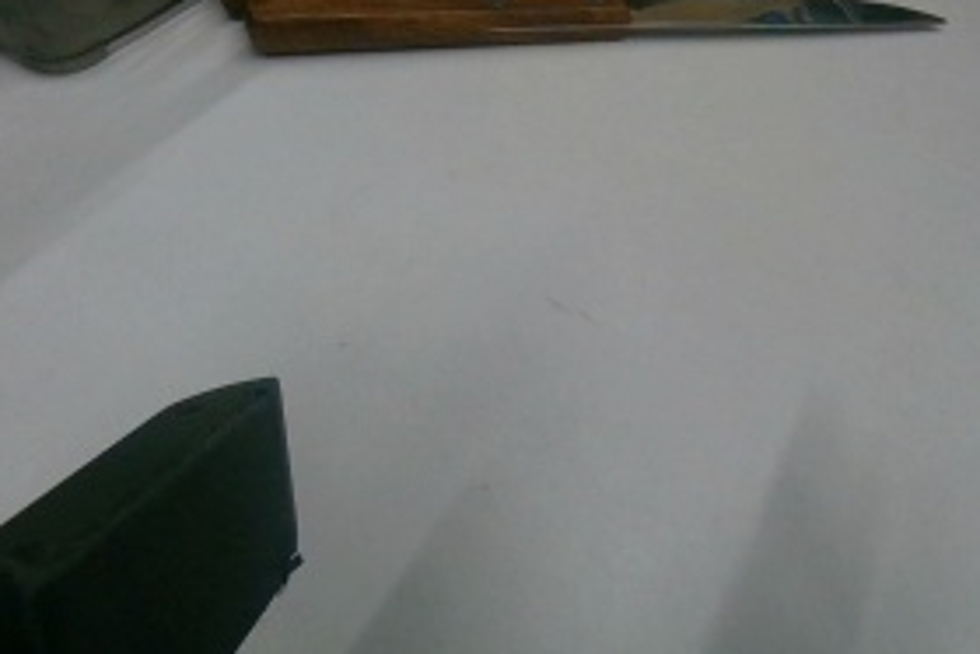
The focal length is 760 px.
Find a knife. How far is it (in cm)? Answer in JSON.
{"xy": [306, 19], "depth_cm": 18.4}
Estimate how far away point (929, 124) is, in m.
0.211
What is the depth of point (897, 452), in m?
0.147
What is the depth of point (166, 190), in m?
0.160
